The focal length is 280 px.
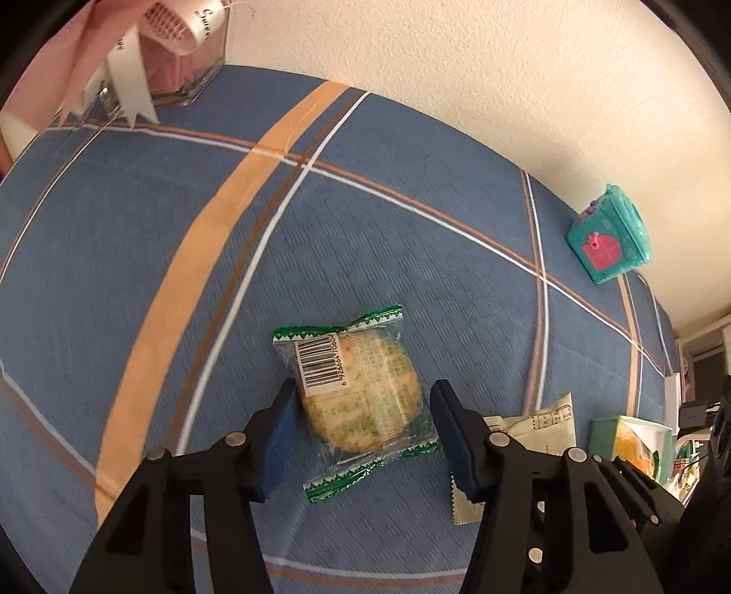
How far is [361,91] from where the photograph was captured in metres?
0.220

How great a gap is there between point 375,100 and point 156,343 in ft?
0.902

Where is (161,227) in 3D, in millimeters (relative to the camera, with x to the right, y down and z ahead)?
(-117, -50, 126)

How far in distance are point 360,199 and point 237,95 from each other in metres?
0.168

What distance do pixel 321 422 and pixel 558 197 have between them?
363 mm

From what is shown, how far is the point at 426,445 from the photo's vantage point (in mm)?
111

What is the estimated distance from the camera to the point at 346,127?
19.0 centimetres

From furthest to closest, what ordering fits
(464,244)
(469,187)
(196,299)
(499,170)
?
(499,170) > (469,187) > (464,244) > (196,299)

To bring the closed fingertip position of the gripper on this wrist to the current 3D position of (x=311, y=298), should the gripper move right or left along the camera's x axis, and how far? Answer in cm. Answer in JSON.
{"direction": "left", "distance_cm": 2.6}

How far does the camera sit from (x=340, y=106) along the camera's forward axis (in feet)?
0.657

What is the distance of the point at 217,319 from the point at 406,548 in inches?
6.08

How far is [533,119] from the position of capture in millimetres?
200

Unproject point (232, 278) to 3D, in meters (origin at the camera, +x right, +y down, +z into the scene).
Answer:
(-0.066, -0.018, 0.130)

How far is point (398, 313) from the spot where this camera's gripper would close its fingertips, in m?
0.039

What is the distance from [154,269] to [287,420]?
0.354 ft

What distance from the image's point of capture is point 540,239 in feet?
0.704

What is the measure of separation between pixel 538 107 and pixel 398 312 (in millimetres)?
270

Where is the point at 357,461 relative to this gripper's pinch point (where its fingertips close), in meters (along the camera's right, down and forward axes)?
(-0.002, 0.022, -0.033)

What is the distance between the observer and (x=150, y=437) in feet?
0.310

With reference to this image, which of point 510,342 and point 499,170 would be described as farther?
point 499,170

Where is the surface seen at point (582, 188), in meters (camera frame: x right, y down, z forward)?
(0.273, -0.157, 0.246)

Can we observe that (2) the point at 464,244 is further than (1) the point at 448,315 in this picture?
Yes

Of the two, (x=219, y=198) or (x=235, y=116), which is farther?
(x=235, y=116)

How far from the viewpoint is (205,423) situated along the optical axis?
0.106 metres

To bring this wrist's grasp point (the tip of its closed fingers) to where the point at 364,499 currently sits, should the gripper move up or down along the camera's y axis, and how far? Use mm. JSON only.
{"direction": "down", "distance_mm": 55}

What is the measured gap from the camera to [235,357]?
120mm

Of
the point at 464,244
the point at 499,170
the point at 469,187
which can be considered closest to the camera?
the point at 464,244
